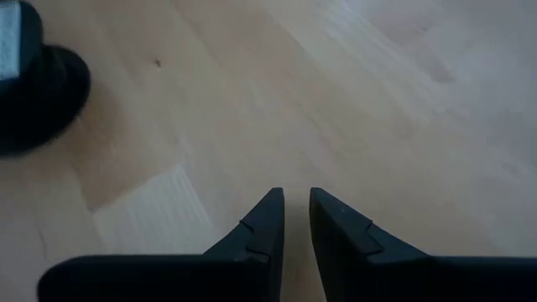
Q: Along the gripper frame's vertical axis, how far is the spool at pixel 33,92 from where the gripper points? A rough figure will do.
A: 4 centimeters up
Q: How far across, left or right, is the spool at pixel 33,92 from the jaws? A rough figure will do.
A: 11 centimeters to the left
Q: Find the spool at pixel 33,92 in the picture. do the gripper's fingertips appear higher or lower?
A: lower
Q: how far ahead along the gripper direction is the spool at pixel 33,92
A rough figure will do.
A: 2 centimeters
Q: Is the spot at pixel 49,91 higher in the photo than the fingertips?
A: yes
